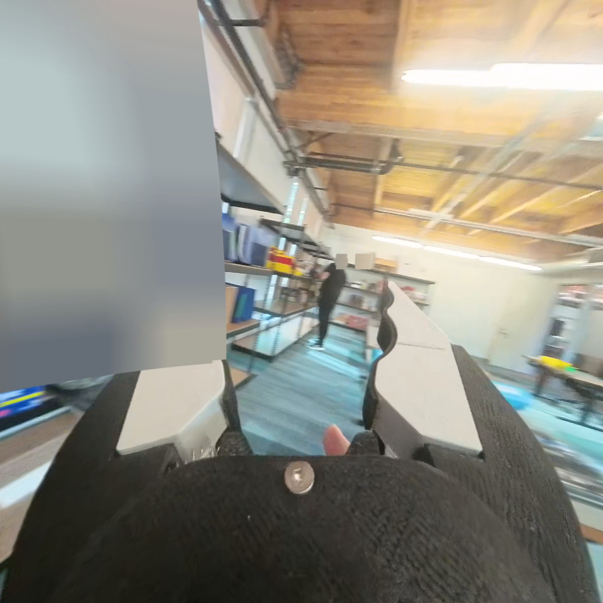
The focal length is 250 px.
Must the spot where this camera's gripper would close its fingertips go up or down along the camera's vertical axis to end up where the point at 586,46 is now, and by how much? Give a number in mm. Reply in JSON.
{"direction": "up", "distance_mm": 1936}

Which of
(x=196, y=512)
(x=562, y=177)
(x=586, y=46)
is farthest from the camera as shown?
(x=562, y=177)

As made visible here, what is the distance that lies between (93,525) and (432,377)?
8.5 centimetres

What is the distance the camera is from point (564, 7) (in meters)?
1.807

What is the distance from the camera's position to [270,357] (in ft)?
10.984

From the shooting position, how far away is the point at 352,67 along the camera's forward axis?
2677mm

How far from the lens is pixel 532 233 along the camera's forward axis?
3680mm

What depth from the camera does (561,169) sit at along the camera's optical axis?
350.1 cm

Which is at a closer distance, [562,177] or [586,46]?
[586,46]

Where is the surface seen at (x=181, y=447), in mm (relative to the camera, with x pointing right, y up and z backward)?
(-29, -35, -61)

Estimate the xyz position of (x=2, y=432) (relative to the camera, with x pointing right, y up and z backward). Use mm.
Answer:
(-872, -384, -739)

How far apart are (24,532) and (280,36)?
3523 millimetres

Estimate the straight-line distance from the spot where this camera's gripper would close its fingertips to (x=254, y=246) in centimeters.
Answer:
198.1

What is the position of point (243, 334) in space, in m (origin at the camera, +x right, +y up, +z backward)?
(-0.927, -0.532, -4.027)

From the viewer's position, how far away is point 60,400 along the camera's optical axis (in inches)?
32.91

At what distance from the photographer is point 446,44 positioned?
224.4cm

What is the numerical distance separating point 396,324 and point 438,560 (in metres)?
0.067

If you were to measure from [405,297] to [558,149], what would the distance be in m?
3.605

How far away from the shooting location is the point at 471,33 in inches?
82.92

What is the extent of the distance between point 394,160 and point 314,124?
1.290 metres

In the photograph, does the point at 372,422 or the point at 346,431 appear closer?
the point at 372,422

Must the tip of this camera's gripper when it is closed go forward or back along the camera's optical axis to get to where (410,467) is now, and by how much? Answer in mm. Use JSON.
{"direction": "back", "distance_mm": 102}

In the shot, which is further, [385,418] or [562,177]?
[562,177]

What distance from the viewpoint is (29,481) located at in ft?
2.132

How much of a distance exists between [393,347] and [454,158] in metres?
5.018

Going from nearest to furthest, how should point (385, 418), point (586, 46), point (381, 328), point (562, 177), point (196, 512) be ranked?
point (196, 512)
point (385, 418)
point (381, 328)
point (586, 46)
point (562, 177)

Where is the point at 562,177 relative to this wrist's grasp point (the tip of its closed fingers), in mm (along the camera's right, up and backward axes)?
(3599, 1689, -3333)
